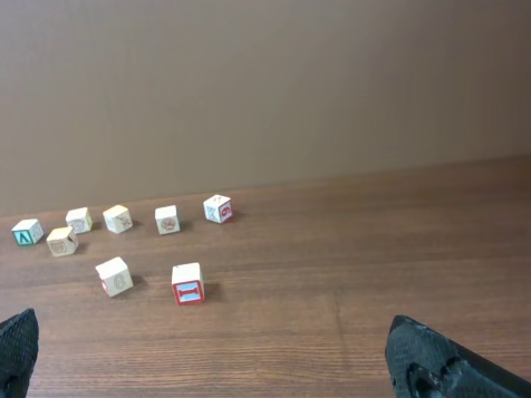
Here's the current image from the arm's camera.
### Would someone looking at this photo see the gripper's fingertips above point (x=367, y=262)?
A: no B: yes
A

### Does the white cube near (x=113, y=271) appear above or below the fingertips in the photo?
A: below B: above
B

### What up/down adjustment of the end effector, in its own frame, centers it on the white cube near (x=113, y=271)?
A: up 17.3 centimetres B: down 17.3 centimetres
B

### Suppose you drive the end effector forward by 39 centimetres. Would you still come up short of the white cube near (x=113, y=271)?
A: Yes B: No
B

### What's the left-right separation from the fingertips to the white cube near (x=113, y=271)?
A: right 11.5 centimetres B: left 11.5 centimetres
B

